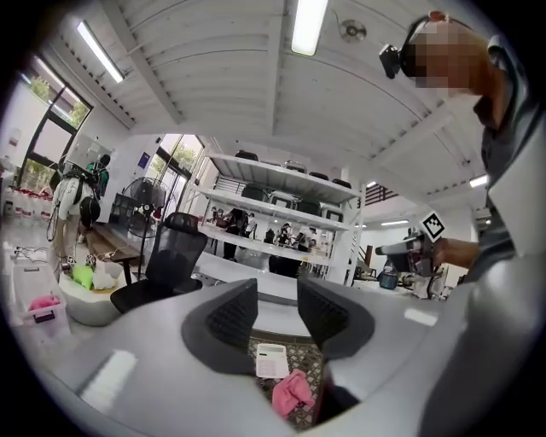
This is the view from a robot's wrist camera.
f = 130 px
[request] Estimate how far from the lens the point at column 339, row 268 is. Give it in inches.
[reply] about 66.5 inches
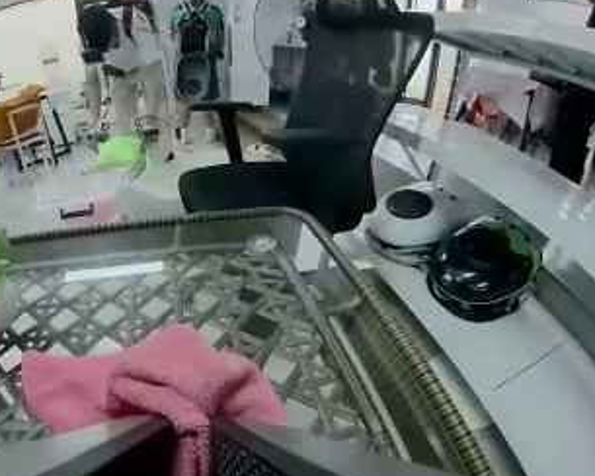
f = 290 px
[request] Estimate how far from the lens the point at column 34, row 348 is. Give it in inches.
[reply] about 6.3 inches
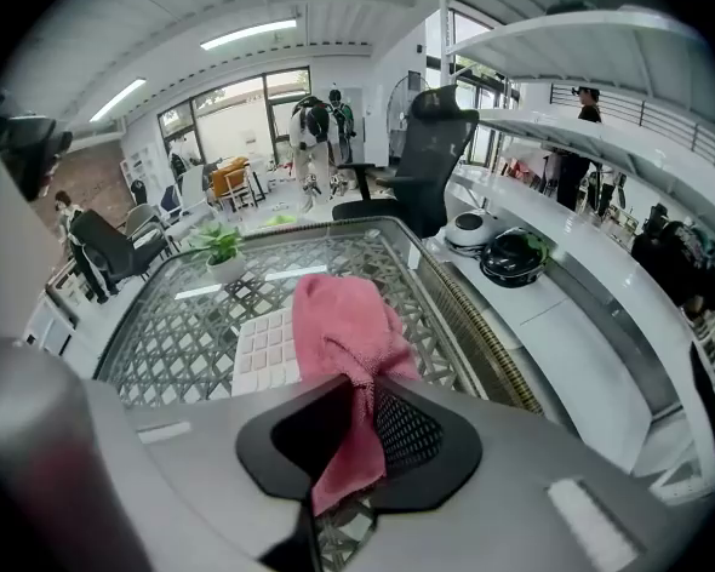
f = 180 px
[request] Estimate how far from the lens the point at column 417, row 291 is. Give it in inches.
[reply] about 10.0 inches
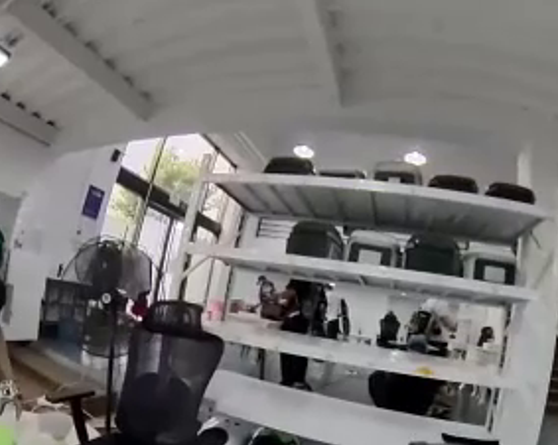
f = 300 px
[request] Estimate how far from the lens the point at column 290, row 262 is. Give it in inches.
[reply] about 56.4 inches
